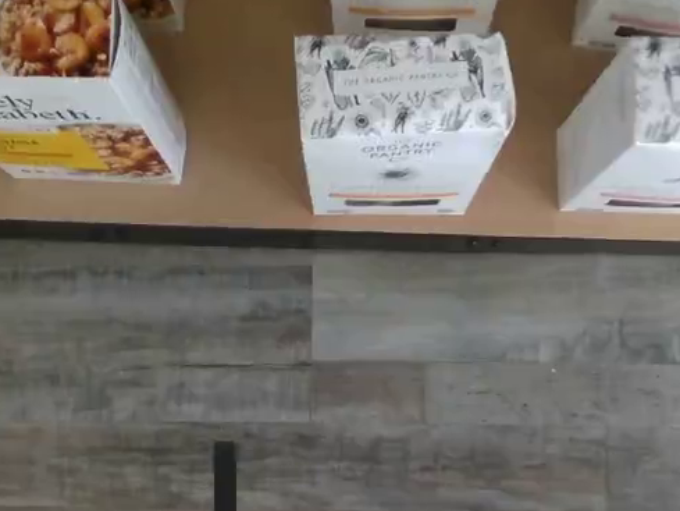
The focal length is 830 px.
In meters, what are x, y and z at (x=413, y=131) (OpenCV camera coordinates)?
(0.042, -0.071, 0.486)

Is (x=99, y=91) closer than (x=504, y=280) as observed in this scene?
Yes

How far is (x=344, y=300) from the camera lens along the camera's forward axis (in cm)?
72.3

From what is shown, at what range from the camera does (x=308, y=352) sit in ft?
2.34

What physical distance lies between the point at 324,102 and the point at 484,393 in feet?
1.06

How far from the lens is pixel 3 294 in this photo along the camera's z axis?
2.388 feet

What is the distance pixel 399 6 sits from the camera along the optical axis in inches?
24.43

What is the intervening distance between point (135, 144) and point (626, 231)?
377mm

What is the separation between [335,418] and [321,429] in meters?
0.01

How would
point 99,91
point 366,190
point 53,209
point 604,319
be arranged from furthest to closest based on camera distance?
point 604,319, point 53,209, point 366,190, point 99,91

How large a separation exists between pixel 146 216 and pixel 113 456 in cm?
20.4

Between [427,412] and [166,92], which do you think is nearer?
[166,92]

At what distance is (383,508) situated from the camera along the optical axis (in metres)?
0.69

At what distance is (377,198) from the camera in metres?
0.61

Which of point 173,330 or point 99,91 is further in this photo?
point 173,330

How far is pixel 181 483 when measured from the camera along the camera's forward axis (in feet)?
2.27

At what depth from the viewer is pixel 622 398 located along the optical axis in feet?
2.29

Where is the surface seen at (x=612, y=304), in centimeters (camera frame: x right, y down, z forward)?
(23.4, 4.2, 71.7)

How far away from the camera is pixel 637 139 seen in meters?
0.49

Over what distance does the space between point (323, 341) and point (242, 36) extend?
0.849ft

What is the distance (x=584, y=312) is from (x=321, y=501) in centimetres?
27.5

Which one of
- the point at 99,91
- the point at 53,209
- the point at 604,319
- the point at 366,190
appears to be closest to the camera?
the point at 99,91

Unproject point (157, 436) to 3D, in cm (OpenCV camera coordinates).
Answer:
(-15.3, 15.2, 70.0)
